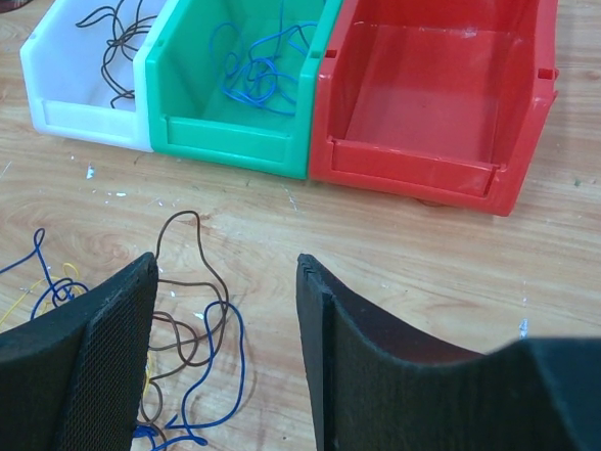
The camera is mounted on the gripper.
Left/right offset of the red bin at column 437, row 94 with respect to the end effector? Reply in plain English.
5.8 in right to line up with the red bin at column 437, row 94.
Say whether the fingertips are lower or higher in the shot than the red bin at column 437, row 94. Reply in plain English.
In the shot, the fingertips appear lower than the red bin at column 437, row 94.
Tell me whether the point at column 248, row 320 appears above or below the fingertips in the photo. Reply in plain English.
The point at column 248, row 320 appears below the fingertips in the photo.
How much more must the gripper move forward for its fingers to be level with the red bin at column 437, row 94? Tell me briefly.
7.6 in.
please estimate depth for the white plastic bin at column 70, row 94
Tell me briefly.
About 15.2 in.
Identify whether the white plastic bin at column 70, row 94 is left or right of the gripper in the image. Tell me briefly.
Going by the photo, left.
